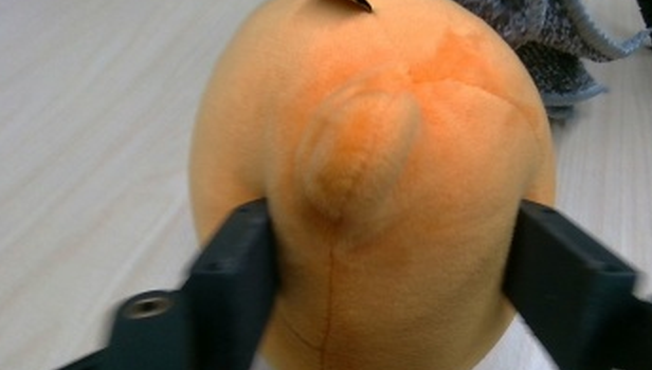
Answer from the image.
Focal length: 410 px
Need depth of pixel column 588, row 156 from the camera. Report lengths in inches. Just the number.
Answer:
8.0
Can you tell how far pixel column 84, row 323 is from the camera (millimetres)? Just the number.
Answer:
174
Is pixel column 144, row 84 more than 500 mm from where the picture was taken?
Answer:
No
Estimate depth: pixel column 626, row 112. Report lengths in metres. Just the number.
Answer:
0.222
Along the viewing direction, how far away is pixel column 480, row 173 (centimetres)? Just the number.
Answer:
7.6
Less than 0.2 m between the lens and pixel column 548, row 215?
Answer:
Yes
